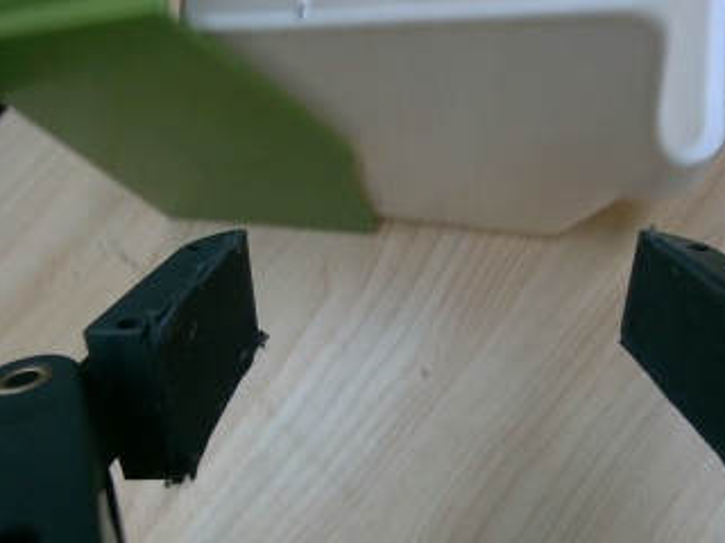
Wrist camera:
distance from the green box wall at (173,125) to point (610,229) (cm): 17.0
nearest to cam (point (297,489)|point (266,91)): point (266,91)
more distant: point (350,356) or point (105,265): point (105,265)
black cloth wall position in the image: no black cloth wall visible
